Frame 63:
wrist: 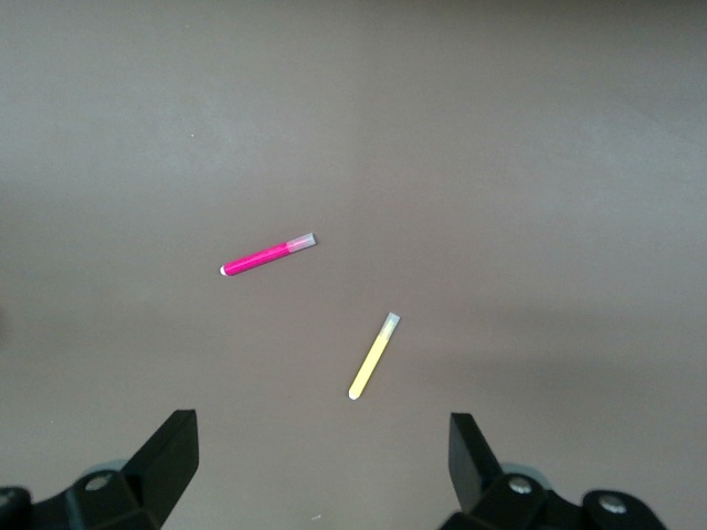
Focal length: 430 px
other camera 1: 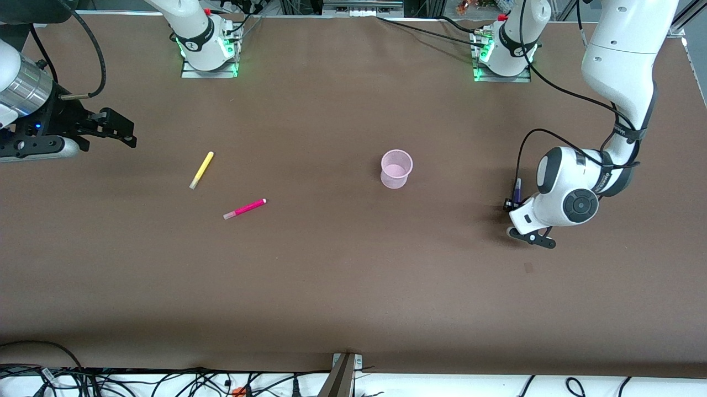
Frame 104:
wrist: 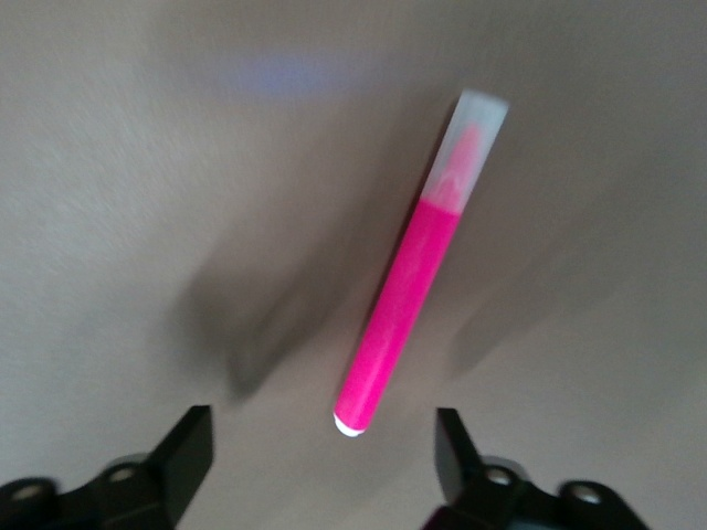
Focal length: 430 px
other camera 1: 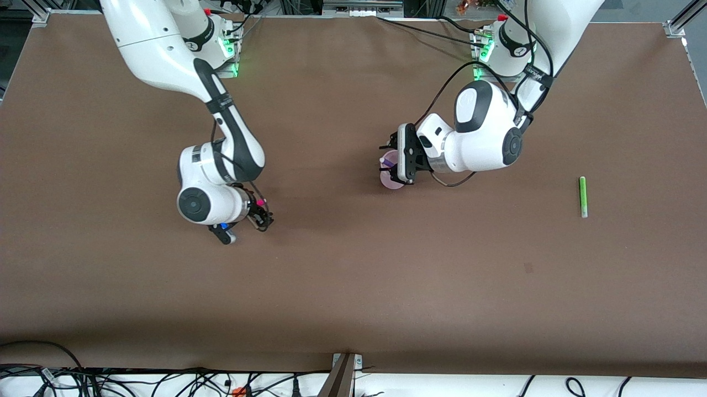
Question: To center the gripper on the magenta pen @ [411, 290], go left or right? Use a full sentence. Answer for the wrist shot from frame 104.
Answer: To grasp the magenta pen @ [411, 290], the jaws have to slide right.

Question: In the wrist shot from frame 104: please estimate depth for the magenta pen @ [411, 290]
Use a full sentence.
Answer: The distance between the lens and the magenta pen @ [411, 290] is 14.9 centimetres.

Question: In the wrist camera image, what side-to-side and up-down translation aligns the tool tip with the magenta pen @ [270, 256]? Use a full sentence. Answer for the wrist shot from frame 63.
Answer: The end effector points straight at the magenta pen @ [270, 256] after shifting 10.0 centimetres to the left and 2.7 centimetres up.

